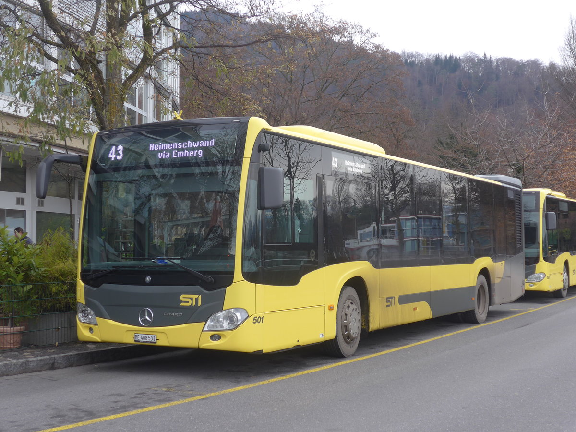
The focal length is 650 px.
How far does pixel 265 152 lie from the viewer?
303 inches

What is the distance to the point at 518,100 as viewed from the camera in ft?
129

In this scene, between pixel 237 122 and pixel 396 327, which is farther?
pixel 396 327

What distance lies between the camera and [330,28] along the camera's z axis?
27.9 m

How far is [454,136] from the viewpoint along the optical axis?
35.6 metres

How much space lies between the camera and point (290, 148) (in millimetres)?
8188

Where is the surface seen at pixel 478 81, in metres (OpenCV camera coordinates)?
(14.82, -10.45, 50.44)

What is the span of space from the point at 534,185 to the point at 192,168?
2554cm

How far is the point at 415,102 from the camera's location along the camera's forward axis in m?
41.7

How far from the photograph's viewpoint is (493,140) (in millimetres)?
31109

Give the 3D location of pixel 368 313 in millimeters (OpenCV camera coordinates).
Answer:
(1183, 1430, 9531)

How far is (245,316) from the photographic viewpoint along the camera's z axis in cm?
722

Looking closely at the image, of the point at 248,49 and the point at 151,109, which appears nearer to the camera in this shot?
the point at 248,49

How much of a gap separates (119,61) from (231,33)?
15.7ft

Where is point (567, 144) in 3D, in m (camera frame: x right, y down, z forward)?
(13.14, -3.36, 30.50)

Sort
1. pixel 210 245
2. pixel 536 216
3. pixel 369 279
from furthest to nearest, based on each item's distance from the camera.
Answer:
pixel 536 216 → pixel 369 279 → pixel 210 245

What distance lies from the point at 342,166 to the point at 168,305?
10.8 ft

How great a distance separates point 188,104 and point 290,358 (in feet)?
25.4

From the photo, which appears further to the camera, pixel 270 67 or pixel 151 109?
pixel 151 109

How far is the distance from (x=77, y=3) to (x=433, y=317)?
8550 millimetres

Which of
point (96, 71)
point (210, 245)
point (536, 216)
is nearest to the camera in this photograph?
point (210, 245)

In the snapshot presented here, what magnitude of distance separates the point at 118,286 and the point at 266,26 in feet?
29.0

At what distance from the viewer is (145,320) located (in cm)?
762
